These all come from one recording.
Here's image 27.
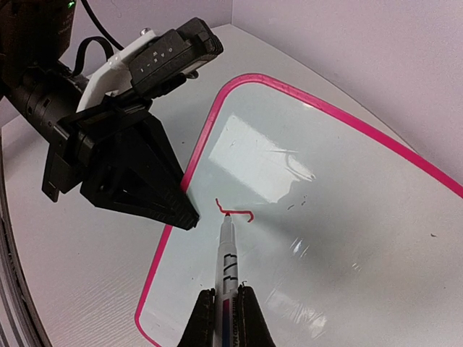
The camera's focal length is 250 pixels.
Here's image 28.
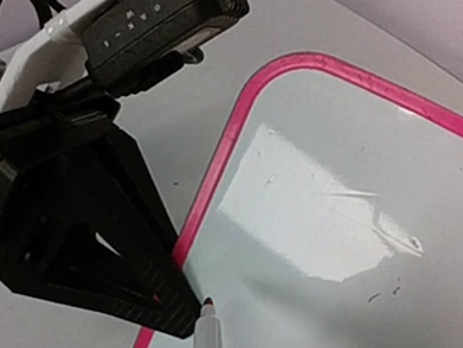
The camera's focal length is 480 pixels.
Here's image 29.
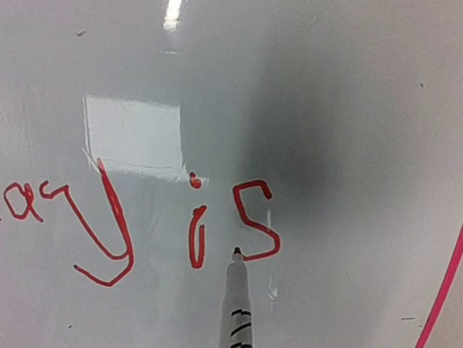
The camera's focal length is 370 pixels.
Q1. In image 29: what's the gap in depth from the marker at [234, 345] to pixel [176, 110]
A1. Around 5.5 cm

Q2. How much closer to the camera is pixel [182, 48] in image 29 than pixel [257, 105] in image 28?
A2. 3.4 cm

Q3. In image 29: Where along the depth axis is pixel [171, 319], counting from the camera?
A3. Around 19.0 cm

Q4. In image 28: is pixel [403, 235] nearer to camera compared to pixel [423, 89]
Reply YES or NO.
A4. YES

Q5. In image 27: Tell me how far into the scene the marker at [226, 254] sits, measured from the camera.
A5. Around 11.8 cm

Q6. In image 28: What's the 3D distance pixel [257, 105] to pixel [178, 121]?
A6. Around 31.6 cm

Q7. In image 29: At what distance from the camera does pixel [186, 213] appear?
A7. Around 16.7 cm

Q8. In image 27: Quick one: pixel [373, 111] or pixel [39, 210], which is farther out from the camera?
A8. Pixel [373, 111]

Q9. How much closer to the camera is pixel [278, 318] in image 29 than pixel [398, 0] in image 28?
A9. 42.3 cm

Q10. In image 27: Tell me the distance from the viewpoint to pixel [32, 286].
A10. Around 26.0 cm

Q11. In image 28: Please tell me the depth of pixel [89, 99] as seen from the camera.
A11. Around 18.5 cm

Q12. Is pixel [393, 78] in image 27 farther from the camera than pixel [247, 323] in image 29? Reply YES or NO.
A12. YES

